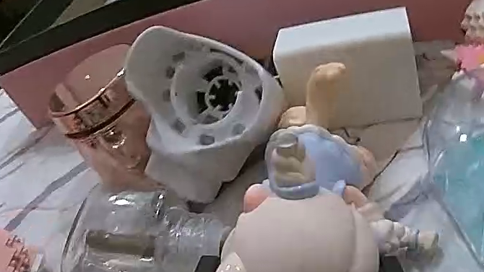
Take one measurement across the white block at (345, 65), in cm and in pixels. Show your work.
Physical size ≈ 4.1 cm
Edges: (338, 18), (354, 125)
Apparent size = √((354 - 338)² + (125 - 18)²) = 108 px
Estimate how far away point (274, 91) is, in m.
0.153
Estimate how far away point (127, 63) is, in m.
0.147
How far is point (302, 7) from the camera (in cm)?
18.3
